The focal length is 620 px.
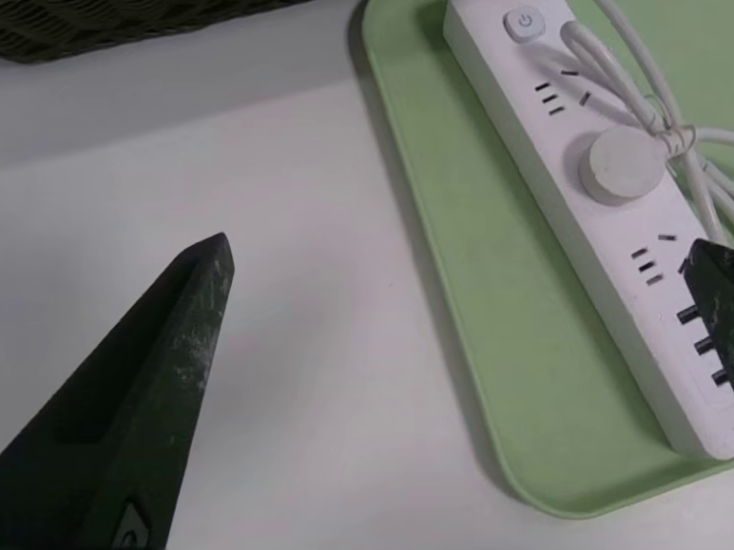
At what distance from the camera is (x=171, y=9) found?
0.936ft

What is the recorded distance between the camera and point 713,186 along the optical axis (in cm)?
27.2

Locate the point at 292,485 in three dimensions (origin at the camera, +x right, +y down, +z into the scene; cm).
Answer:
(-3.1, 9.0, 26.3)

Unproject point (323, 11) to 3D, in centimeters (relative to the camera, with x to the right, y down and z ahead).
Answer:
(-2.1, -13.3, 31.1)

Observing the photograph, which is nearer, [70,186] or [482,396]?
[482,396]

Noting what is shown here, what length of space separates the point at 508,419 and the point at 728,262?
0.560 feet

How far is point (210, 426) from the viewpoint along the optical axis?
0.881 feet

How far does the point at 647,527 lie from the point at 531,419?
68 mm

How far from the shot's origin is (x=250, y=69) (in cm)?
30.4

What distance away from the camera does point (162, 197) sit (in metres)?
0.291

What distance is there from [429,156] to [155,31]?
14.5 cm

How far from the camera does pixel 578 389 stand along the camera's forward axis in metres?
0.267

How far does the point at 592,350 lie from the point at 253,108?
0.196 m

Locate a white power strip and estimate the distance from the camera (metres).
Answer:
(596,211), 0.252 metres

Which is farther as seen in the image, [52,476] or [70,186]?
[70,186]

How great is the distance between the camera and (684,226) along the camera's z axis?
25.0 cm

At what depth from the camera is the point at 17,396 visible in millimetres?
272

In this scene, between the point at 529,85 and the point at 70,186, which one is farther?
the point at 70,186
